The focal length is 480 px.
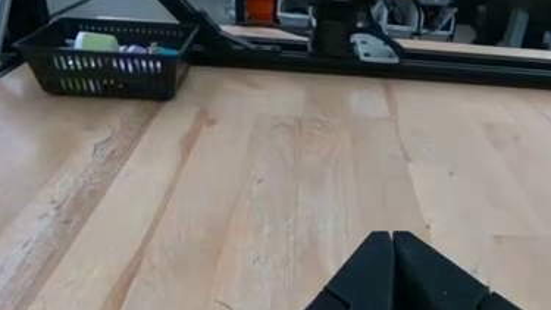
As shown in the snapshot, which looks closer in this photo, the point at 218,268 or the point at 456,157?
the point at 218,268

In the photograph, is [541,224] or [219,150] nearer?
[541,224]

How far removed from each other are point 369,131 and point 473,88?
0.658ft

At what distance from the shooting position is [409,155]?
426 millimetres

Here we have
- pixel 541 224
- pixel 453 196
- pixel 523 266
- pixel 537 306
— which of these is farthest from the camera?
pixel 453 196

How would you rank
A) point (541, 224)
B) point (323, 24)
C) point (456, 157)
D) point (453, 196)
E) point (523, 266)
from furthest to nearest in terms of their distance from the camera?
point (323, 24)
point (456, 157)
point (453, 196)
point (541, 224)
point (523, 266)

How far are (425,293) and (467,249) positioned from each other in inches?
10.56

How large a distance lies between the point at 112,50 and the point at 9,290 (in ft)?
0.92

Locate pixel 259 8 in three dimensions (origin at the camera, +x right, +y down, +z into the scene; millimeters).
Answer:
(-70, -723, 2393)

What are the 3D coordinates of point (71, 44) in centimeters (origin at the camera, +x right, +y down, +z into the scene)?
(-21.9, -12.0, 55.8)

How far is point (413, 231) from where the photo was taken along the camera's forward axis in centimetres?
33.1

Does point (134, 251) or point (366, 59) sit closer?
point (134, 251)

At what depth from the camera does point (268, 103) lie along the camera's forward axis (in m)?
0.52

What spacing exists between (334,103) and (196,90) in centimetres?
15.3

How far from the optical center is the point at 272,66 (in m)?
0.60

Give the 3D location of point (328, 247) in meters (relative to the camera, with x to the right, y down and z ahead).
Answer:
(0.036, 0.062, 0.316)

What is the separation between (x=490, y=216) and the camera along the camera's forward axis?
34.4cm

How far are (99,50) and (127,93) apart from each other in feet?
0.16

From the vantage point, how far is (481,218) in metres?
0.34

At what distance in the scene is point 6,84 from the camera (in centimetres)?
54.4

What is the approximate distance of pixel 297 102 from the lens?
0.52m

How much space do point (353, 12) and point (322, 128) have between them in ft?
0.61

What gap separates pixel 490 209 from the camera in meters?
0.35
